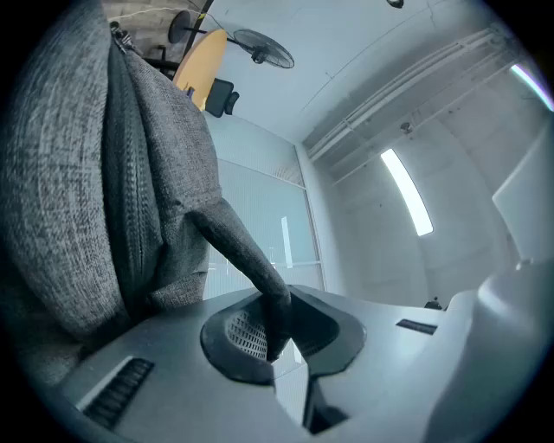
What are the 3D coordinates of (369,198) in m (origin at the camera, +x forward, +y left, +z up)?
(2.204, -1.767, 0.424)

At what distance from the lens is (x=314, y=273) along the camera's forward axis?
1485 mm

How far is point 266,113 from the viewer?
185.4 centimetres

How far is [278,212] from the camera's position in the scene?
1.518 metres

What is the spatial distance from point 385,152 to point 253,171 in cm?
183.2

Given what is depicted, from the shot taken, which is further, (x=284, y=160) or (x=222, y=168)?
(x=284, y=160)

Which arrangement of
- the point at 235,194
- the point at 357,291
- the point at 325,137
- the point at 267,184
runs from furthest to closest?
the point at 325,137
the point at 357,291
the point at 267,184
the point at 235,194

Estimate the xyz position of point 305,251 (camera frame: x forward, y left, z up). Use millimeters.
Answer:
(1547, -346, -378)

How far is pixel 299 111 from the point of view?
1.919 m

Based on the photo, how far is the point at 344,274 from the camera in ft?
5.920

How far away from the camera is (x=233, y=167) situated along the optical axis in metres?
1.364

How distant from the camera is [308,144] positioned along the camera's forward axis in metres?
2.639

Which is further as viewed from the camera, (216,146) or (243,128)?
(243,128)

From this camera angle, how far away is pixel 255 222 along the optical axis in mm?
1298

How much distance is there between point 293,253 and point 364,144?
8.171ft

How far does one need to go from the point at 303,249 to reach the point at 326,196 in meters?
1.253

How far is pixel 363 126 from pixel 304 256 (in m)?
2.614
